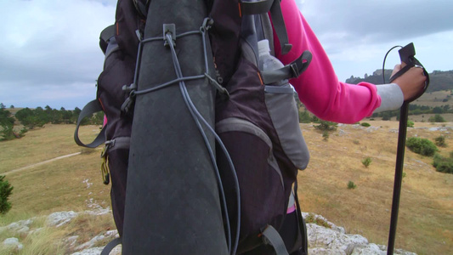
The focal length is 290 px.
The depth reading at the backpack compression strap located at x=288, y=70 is sixty-two centimetres.
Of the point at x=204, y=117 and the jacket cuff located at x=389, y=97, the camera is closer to the point at x=204, y=117.
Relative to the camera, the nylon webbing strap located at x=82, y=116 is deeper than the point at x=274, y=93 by thirteen centimetres.
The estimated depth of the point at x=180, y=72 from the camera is fifty-five centimetres.
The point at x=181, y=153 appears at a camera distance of fifty-two centimetres.
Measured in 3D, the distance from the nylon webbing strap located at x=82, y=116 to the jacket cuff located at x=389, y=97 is seventy-nine centimetres.
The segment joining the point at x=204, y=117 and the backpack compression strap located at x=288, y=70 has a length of twenty-two centimetres.
